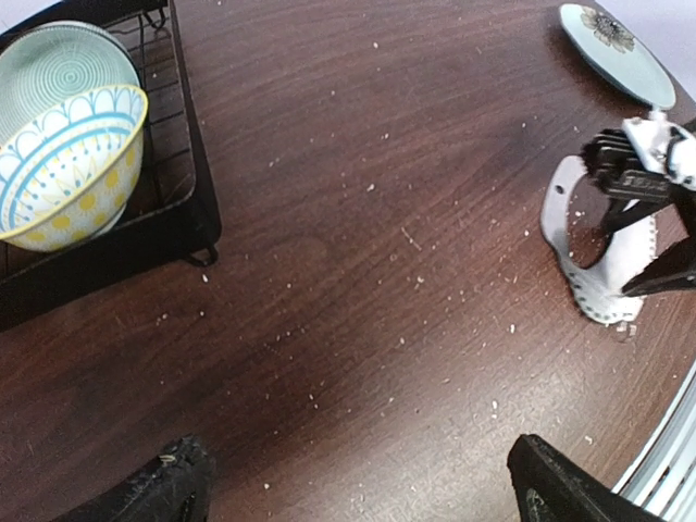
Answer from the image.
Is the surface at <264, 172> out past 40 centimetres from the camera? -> nope
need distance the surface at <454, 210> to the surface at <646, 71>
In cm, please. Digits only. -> 43.5
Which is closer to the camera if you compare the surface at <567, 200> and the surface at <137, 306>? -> surface at <137, 306>
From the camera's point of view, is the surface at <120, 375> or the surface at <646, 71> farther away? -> surface at <646, 71>
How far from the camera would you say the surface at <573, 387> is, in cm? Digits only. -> 21.3
